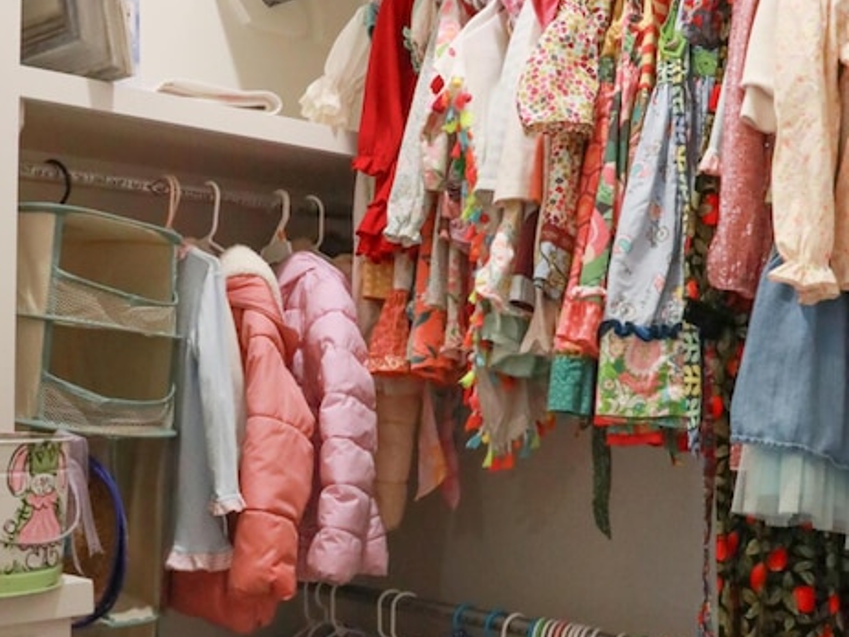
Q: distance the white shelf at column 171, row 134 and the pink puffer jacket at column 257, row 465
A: ~1.7 ft
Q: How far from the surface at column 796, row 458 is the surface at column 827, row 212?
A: ~0.9 ft
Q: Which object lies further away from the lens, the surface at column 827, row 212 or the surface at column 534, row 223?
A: The surface at column 534, row 223
